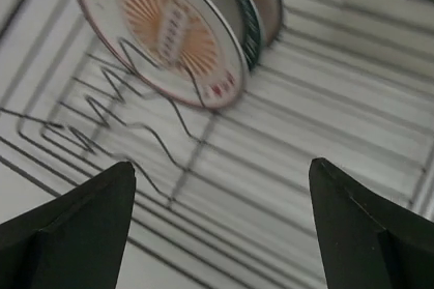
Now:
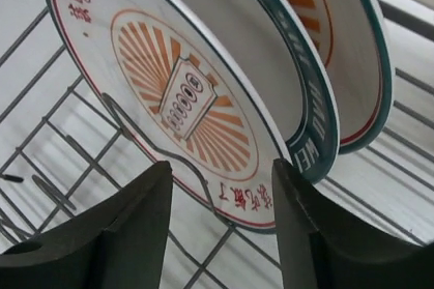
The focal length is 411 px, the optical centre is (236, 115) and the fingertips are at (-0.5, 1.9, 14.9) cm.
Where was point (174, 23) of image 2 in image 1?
out of view
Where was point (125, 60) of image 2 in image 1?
[129, 17]
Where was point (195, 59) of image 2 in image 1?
out of view
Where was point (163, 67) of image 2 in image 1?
[155, 13]
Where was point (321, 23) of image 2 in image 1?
out of view
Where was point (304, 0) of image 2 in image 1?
out of view
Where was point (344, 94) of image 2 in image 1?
[262, 8]
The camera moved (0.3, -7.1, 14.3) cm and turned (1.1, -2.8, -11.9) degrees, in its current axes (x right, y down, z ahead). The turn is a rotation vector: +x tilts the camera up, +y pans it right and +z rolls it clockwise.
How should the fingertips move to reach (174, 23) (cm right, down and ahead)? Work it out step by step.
Same point in image 1: out of view, so can't triangulate
Estimated depth ~ 16.8 cm
Right of the camera = (x - centre x) * depth / focal length = (174 - 236) * 16.8 / 411 = -2.5 cm
Down from the camera = (y - centre y) * depth / focal length = (23 - 115) * 16.8 / 411 = -3.8 cm
From the fingertips = (right, down, depth) - fingertips = (-2.5, -3.8, 16.8) - (-0.5, 1.9, 14.9) = (-2.0, -5.7, 1.9) cm
Between the fingers? no
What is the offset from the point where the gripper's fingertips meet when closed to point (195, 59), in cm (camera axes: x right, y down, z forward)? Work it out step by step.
Same point in image 1: out of view, so can't triangulate
Estimated depth ~ 17.7 cm
Right of the camera = (x - centre x) * depth / focal length = (195 - 236) * 17.7 / 411 = -1.8 cm
Down from the camera = (y - centre y) * depth / focal length = (59 - 115) * 17.7 / 411 = -2.4 cm
From the fingertips = (right, down, depth) - fingertips = (-1.8, -2.4, 17.7) - (-0.5, 1.9, 14.9) = (-1.3, -4.3, 2.8) cm
Between the fingers? no
